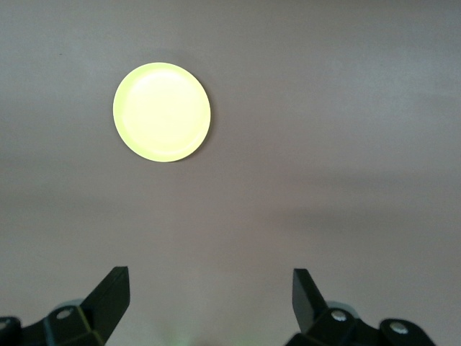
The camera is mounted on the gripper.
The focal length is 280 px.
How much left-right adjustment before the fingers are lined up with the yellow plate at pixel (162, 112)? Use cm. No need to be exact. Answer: Best guess: 12 cm to the left.
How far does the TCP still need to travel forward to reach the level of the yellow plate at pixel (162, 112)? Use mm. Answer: That'd be 395 mm.
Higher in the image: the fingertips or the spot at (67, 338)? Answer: The fingertips are higher in the image.
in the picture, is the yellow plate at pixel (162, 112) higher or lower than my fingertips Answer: The yellow plate at pixel (162, 112) is higher in the picture.
